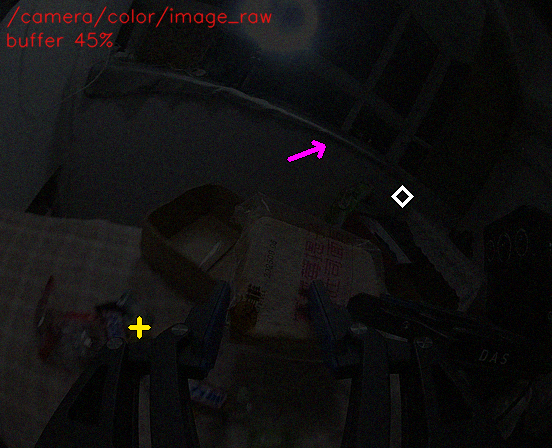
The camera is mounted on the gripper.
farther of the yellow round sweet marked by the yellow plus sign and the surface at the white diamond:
The surface at the white diamond.
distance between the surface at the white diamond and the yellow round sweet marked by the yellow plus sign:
128.3 cm.
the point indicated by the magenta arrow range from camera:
80.6 cm.
